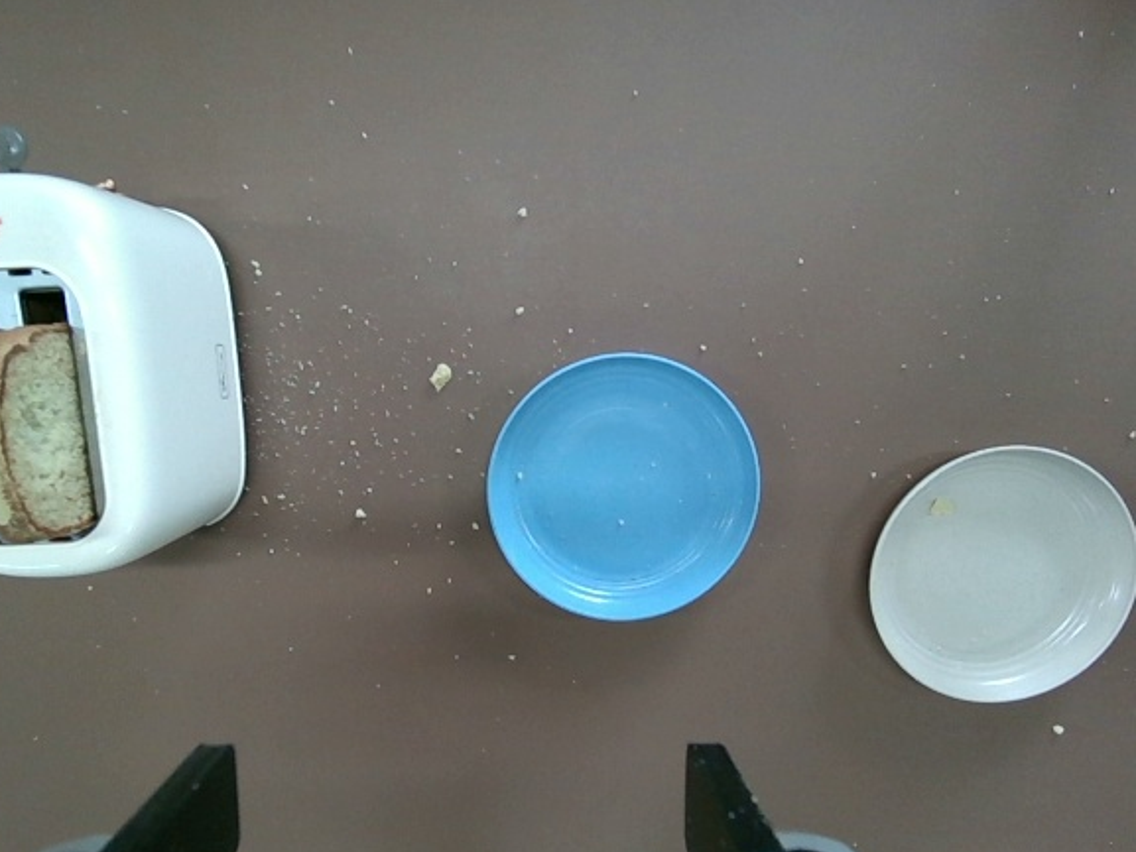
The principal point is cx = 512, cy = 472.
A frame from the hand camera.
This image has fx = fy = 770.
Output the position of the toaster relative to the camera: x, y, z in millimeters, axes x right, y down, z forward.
-268, -119, 399
